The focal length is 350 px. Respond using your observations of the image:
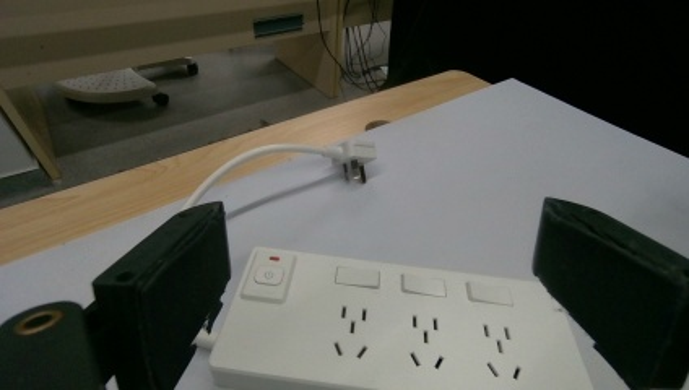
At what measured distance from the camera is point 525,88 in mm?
524

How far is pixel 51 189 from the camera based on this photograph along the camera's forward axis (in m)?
1.207

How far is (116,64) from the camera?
1.147m

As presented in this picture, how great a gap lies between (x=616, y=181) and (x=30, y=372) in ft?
1.530

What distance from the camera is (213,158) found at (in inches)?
15.47

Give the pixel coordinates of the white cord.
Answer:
(241, 158)

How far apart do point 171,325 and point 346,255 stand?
0.714ft

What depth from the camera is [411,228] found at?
307 mm

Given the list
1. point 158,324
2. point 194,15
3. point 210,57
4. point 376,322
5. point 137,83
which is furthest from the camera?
point 210,57

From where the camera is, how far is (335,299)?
0.734 ft

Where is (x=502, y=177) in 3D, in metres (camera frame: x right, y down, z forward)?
(0.164, -0.018, 0.366)

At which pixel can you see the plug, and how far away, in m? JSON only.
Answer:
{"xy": [355, 156], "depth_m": 0.323}

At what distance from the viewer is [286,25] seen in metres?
1.393

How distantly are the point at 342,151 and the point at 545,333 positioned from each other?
21.0 cm

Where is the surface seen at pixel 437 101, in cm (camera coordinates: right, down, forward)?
(13.6, -13.7, 51.7)

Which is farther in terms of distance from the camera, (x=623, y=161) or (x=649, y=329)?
(x=623, y=161)

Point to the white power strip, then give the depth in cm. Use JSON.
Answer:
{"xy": [390, 325], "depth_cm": 21.4}

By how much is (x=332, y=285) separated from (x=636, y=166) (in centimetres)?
38.5

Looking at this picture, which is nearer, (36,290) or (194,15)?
(36,290)

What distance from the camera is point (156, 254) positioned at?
6.7cm
